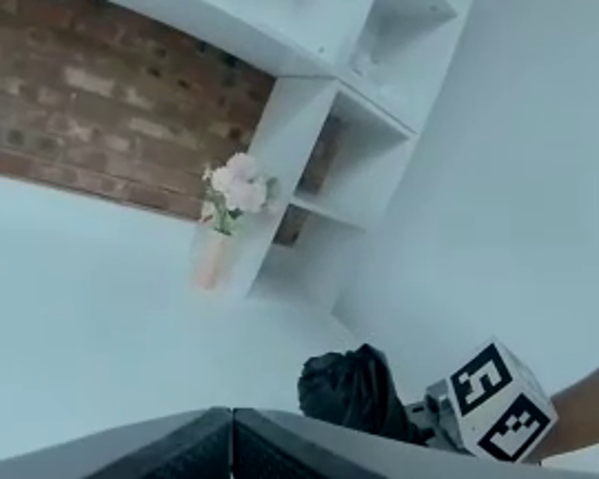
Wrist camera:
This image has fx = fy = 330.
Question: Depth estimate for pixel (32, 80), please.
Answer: 537 millimeters.

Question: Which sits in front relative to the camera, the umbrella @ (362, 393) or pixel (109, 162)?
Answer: The umbrella @ (362, 393).

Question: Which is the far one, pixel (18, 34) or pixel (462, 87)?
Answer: Pixel (462, 87).

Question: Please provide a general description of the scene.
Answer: The tilted view shows a pale surface with a vase of light-coloured flowers, a white open shelving unit and a section of brick wall. In the lower part of the photo there is a bunched black item beside a white block bearing black-and-white square markers, with part of a person's arm at the right edge. Dark gripper parts appear along the bottom edge.

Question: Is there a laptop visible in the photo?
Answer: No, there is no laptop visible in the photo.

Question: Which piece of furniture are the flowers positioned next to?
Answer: The flowers are next to the white open shelving unit.

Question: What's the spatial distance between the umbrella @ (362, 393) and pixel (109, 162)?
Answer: 737 millimeters.

